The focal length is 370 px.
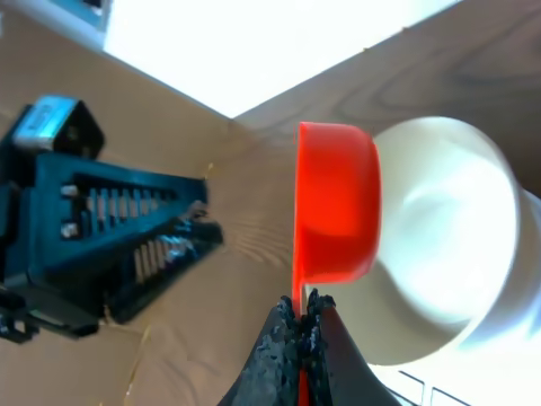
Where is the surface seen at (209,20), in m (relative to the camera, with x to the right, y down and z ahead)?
(-0.103, -0.307, 0.619)

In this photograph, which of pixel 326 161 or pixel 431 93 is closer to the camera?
pixel 326 161

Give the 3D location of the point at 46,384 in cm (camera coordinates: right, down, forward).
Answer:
(-49.7, 40.3, 84.1)

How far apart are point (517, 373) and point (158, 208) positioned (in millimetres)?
228

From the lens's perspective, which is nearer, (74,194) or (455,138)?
(74,194)

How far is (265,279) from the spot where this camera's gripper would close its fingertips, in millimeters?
458

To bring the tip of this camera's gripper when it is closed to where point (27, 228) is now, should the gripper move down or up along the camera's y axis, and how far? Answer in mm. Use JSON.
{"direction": "up", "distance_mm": 24}

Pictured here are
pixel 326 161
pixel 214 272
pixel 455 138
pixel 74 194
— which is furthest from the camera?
pixel 214 272

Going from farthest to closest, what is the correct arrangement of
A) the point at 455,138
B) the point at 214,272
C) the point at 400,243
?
the point at 214,272, the point at 400,243, the point at 455,138

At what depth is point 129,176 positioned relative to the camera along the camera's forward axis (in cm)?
18.8

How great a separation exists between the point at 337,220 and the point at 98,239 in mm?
118

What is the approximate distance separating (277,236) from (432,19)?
1.169 ft

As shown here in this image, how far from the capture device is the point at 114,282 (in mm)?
210

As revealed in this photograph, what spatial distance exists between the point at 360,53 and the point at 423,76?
169mm

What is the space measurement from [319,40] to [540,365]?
50.7 cm

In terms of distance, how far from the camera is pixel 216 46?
68.9 cm

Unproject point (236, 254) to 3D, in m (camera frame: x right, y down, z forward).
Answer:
(-0.061, 0.092, 0.666)

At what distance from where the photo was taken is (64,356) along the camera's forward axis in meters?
0.857

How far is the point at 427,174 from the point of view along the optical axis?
27.8cm

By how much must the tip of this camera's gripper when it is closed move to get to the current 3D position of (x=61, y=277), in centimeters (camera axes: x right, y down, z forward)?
(-9.2, -0.3, 6.2)

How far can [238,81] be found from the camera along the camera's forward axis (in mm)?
792

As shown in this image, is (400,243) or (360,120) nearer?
(400,243)

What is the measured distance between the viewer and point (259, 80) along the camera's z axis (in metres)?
0.753

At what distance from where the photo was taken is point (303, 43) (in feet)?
1.921

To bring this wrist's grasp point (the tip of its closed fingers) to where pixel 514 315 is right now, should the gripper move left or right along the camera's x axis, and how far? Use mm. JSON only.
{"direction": "right", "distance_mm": 134}

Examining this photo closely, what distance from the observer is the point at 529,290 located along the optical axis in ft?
0.651

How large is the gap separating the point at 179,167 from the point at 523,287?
2.823ft
